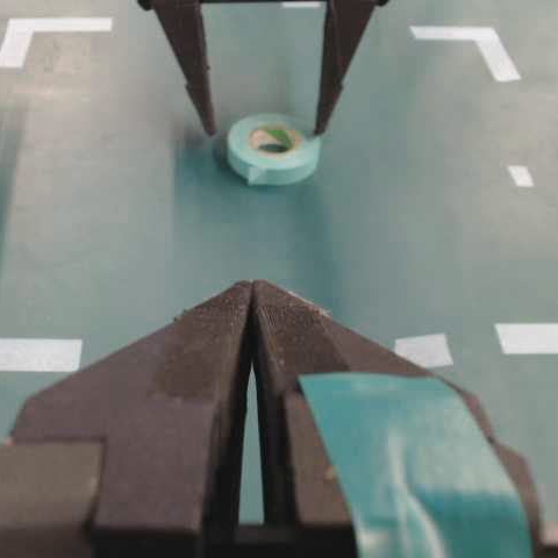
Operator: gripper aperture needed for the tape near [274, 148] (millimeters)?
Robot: Around 52 millimeters across.
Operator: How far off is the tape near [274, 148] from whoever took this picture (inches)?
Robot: 17.1 inches, roughly.
